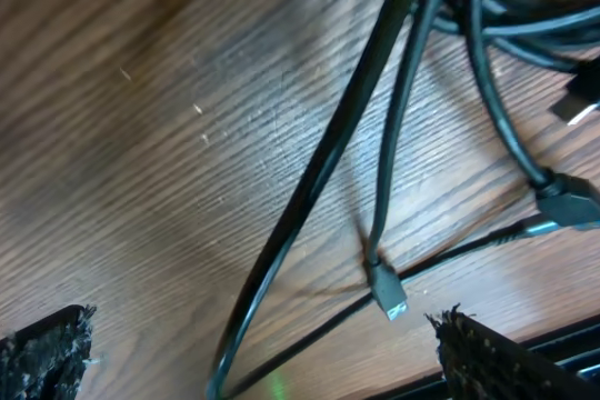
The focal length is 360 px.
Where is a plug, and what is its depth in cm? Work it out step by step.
Location: (383, 279)
Endpoints: (374, 294), (400, 283)
Size in pixels = √((400 - 374)² + (294 - 283)²) = 28 px
True size ≈ 1.4 cm
Distance from the camera = focal length · true size / size in pixels = 360 · 1.4 / 28 = 18.0 cm
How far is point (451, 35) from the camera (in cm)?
10.6
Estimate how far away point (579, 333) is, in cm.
25.2
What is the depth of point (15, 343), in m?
0.073
